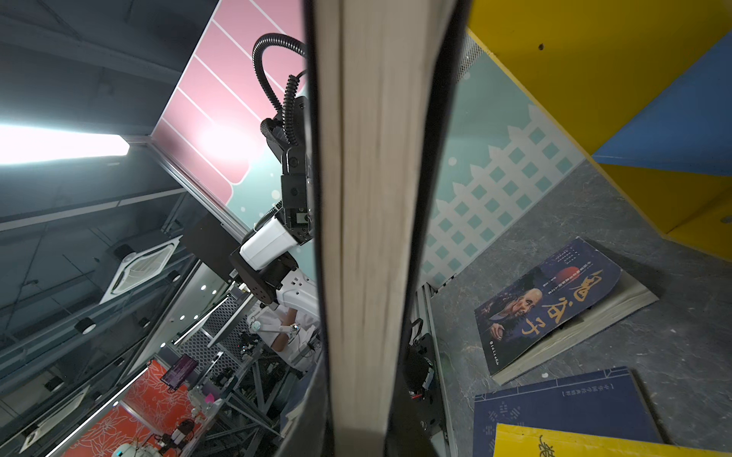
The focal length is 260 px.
What is the direct line distance between the spot at pixel 653,333 and the spot at pixel 498,411?
(A) 119 mm
(B) 186 mm
(B) 186 mm
What distance is the spot at pixel 270,254 from the camera at?
(A) 737 mm
(B) 431 mm
(C) 252 mm
(D) 1260 mm
(B) 431 mm
which one closer to camera, the spot at pixel 80,153 or the spot at pixel 498,411?
(A) the spot at pixel 498,411
(B) the spot at pixel 80,153
(A) the spot at pixel 498,411
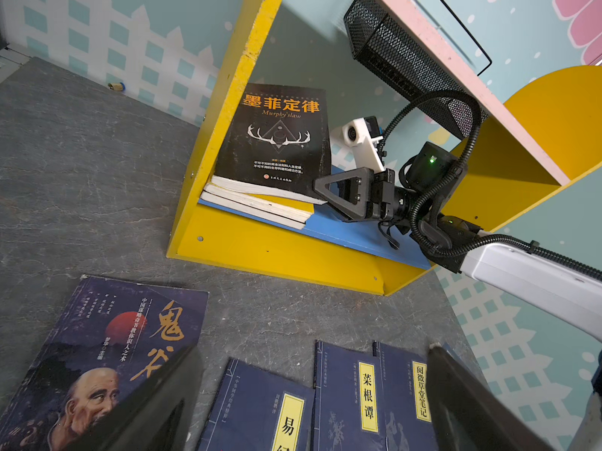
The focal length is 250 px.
What is the direct line distance between the spot at pixel 220,388 and the spot at pixel 467,271?
(A) 360 mm
(B) 90 mm
(C) 180 mm
(A) 360 mm
What distance is the spot at pixel 520,281 from the camera at?
(A) 163 mm
(B) 87 mm
(C) 305 mm
(C) 305 mm
which one closer to camera, the spot at pixel 467,271 or the spot at pixel 508,120?
(A) the spot at pixel 508,120
(B) the spot at pixel 467,271
(A) the spot at pixel 508,120
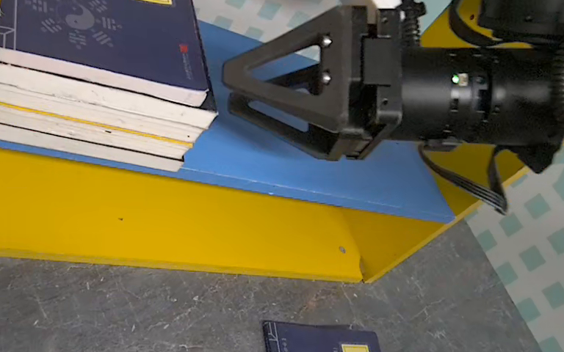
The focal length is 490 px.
What is the direct line distance between the spot at pixel 482,289 and the spot at pixel 252,303?
(A) 438 mm
(B) 171 mm
(C) 107 mm
(D) 274 mm
(A) 438 mm
What distance is the spot at pixel 548,115 from the camera at?
(A) 942 mm
(B) 659 mm
(C) 461 mm
(D) 322 mm
(D) 322 mm
which one closer to camera, the spot at pixel 136,285 or the spot at pixel 252,303?
(A) the spot at pixel 252,303
(B) the spot at pixel 136,285
(B) the spot at pixel 136,285
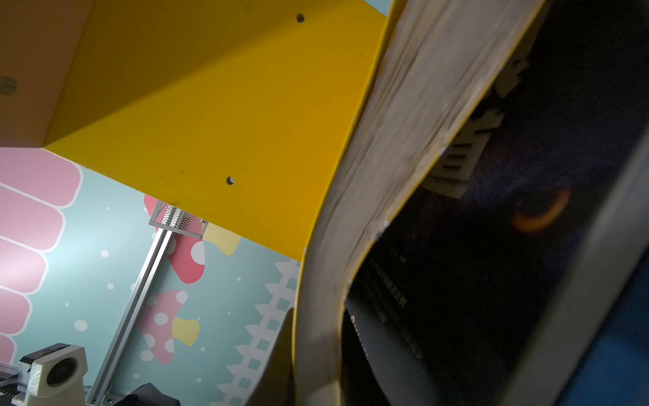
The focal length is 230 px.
What is the direct line distance between the spot at pixel 448,392 and the spot at pixel 389,388?
(A) 15 mm
(B) 7 mm
(C) 4 mm
(D) 30 mm
(D) 30 mm
What distance is the spot at pixel 389,388 from the camera at?
(A) 22 mm
(B) 47 mm
(C) 99 mm
(D) 10 mm
(C) 99 mm
which one closer to camera, the spot at pixel 270,188 or the spot at pixel 122,358?
(A) the spot at pixel 122,358
(B) the spot at pixel 270,188
(B) the spot at pixel 270,188
